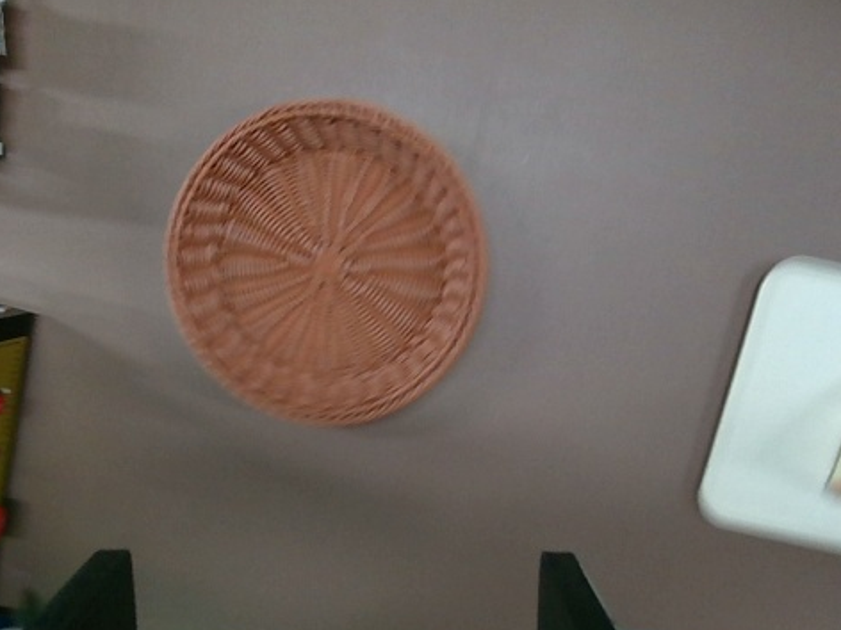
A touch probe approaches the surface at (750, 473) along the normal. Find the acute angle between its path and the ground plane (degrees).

90

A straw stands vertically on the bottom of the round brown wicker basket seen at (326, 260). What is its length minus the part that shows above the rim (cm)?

4

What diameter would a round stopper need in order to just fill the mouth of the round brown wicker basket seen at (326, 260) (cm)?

28

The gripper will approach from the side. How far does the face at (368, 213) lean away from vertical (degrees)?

88

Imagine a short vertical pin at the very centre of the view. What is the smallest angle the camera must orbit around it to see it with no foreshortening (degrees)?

84

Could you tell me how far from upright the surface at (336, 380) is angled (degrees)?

57

